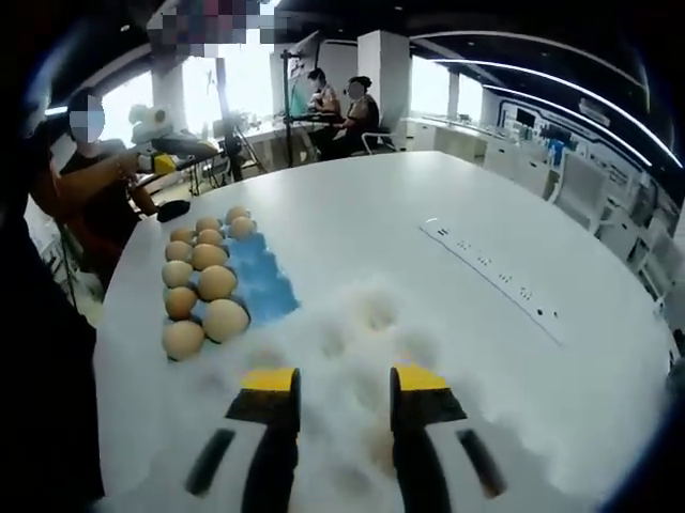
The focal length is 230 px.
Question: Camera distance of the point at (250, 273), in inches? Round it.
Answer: Looks like 9 in.

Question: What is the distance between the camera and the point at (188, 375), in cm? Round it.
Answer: It's roughly 13 cm from the lens.

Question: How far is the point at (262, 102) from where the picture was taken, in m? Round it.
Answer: 3.01 m.

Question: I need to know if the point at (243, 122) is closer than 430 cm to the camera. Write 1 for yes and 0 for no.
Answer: 1

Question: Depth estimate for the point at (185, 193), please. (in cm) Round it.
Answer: Roughly 267 cm from the viewpoint.

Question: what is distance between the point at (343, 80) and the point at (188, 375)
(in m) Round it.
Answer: Roughly 4.76 m.

